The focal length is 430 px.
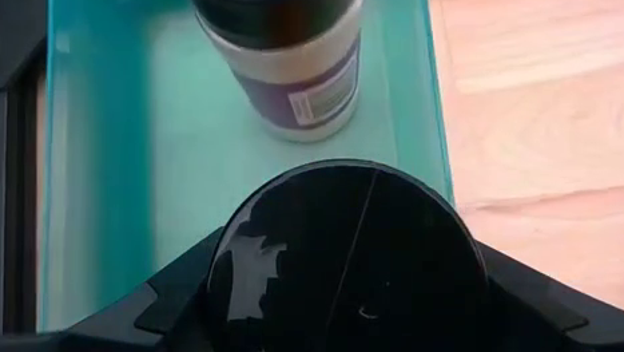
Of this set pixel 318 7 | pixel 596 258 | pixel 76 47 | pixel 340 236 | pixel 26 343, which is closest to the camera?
pixel 26 343

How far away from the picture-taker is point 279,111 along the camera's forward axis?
152mm

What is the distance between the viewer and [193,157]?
19.6cm

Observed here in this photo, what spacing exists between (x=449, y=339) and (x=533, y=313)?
0.51 inches

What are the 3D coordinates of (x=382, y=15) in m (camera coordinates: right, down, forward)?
(0.031, -0.072, 0.195)

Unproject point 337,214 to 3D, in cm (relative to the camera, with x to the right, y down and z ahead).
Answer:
(0.4, 0.6, 7.0)

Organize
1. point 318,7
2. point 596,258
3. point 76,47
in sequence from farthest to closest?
point 596,258, point 76,47, point 318,7

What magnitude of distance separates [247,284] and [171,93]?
6.09 inches

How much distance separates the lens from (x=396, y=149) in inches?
7.46

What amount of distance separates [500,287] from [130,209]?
0.506 ft

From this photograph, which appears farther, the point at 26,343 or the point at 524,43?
the point at 524,43

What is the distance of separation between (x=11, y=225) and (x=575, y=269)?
24.3 centimetres

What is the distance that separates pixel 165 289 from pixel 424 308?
0.137 ft

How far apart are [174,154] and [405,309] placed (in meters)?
0.15

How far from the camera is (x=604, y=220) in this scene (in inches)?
7.13

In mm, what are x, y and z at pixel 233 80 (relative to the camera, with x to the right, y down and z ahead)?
(-37, -44, 201)

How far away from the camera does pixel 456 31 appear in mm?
197

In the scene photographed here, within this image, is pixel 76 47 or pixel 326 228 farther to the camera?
pixel 76 47

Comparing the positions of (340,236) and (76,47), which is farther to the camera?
(76,47)

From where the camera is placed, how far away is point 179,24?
20.6 cm

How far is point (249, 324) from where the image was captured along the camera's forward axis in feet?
0.23

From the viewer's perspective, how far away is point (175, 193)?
194 mm

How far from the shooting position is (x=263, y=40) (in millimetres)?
105
